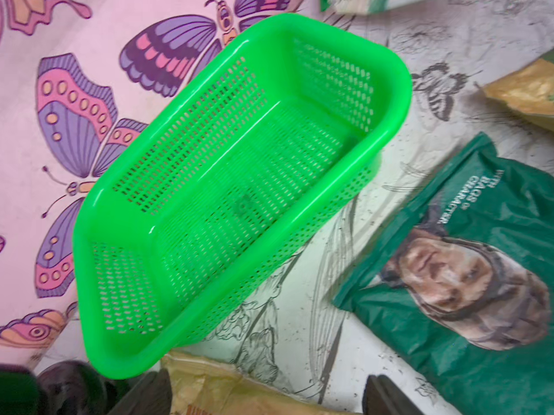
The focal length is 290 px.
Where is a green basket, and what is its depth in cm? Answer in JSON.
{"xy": [253, 156], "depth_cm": 39.8}
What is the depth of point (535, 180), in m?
0.23
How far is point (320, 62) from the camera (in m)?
0.32
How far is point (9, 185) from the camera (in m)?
0.38
